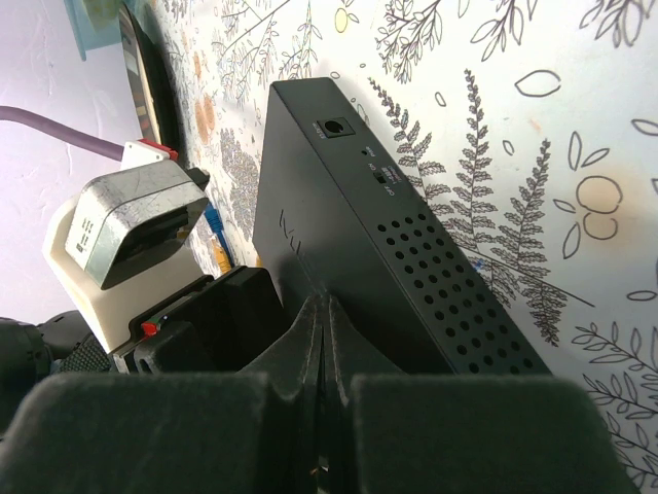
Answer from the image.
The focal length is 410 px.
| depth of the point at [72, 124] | 0.669 meters |
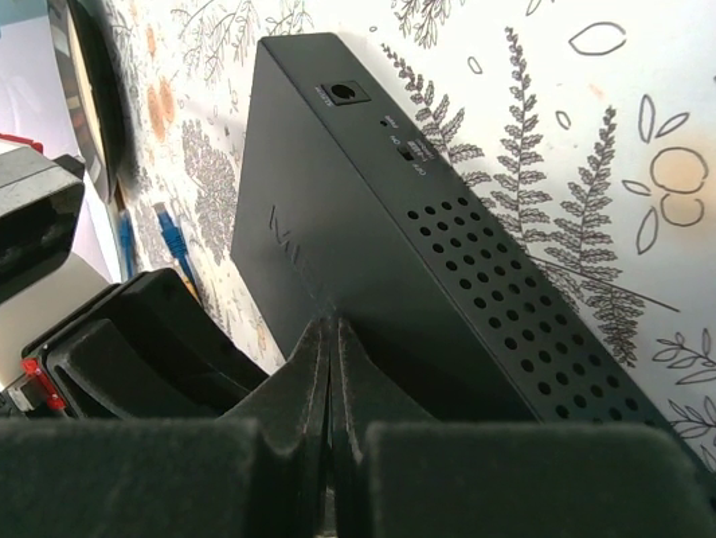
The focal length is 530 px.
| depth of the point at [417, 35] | 0.130 meters |
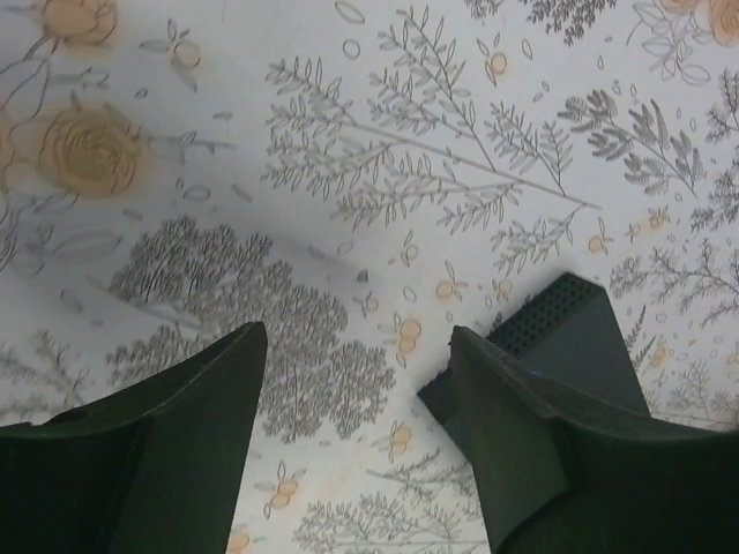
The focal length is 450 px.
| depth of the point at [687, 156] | 0.233 meters |
